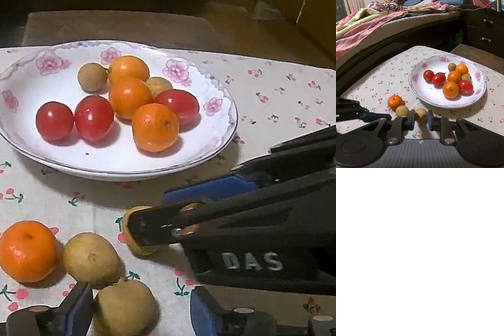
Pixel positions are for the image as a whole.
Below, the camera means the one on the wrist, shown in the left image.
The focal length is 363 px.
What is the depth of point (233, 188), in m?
0.175
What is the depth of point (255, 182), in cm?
16.8
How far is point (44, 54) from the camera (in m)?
0.284
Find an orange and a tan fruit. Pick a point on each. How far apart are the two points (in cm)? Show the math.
Orange: pixel (27, 251), depth ≈ 17.2 cm
Tan fruit: pixel (124, 311), depth ≈ 16.1 cm
Offset across the image ≈ 5.5 cm
Depth offset = 17.2 − 16.1 = 1.1 cm
Total distance = √(offset across the image² + depth offset²) = √(5.5² + 1.1²) = 5.6 cm
